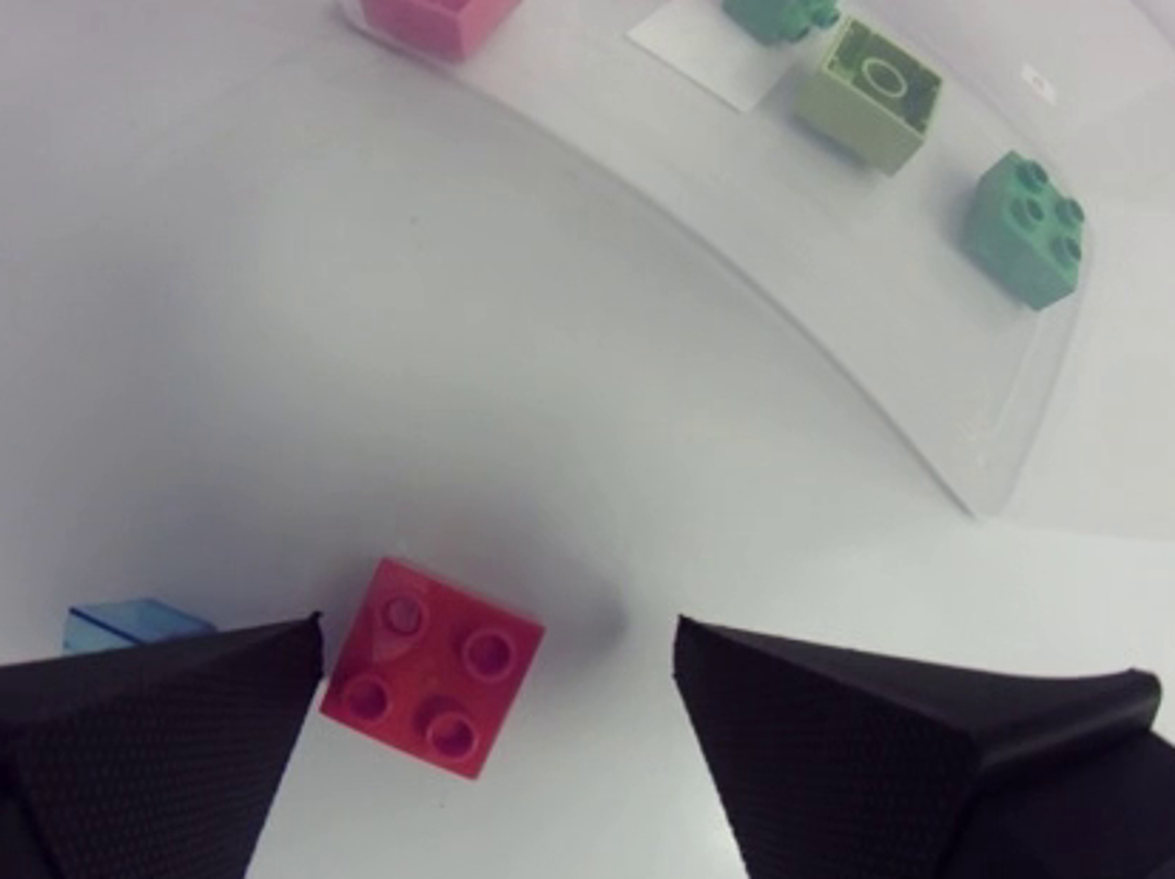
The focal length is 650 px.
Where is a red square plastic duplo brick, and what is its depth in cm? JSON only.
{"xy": [433, 658], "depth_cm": 10.8}
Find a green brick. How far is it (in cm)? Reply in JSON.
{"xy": [869, 92], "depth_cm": 12.5}
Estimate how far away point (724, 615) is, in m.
0.129
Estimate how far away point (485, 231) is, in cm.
13.9
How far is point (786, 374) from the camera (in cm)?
13.6
